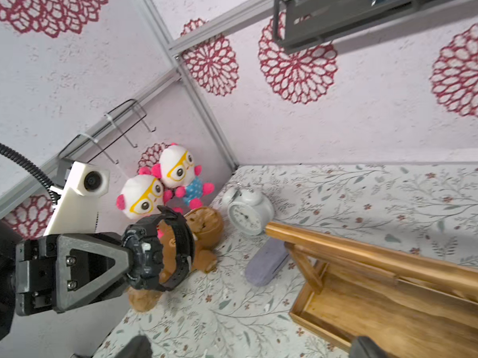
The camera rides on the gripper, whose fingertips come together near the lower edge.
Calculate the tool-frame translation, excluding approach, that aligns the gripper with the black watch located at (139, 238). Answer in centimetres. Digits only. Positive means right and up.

-10.5, -5.1

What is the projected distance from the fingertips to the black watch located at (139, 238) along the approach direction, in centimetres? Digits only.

14.3

